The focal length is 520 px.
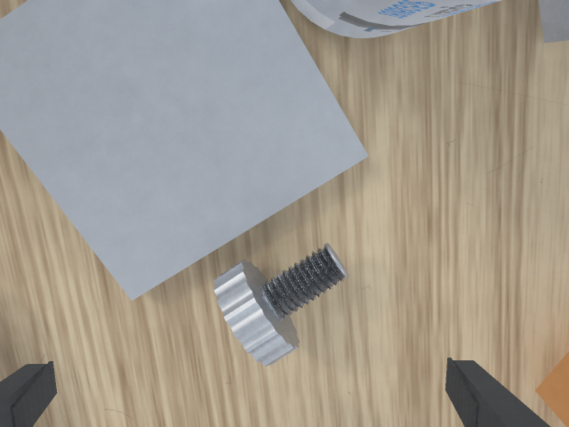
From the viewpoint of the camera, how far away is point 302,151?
0.190m

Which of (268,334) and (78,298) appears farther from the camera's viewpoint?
(78,298)

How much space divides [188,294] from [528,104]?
15.3 centimetres

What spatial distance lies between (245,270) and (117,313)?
63 mm

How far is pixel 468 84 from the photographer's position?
0.646 ft

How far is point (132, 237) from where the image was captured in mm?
196

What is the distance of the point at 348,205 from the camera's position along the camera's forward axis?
207 mm

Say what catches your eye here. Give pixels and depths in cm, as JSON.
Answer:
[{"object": "tile", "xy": [167, 123], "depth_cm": 18.6}, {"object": "bolt", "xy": [274, 301], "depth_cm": 18.8}]

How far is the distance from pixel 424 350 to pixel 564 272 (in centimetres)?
6.6

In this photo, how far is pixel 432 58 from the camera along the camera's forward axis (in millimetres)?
194

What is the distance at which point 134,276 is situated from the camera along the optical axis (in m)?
0.200

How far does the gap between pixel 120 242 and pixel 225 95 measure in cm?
6.7

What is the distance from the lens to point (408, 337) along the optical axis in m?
0.223

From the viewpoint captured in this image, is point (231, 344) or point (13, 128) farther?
point (231, 344)

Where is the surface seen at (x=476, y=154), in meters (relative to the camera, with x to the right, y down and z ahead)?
(0.075, -0.023, 0.204)

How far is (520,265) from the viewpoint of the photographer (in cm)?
21.7

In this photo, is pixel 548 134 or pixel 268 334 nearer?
pixel 268 334

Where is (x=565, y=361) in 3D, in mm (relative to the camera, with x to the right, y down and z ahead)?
(122, 64, 227)
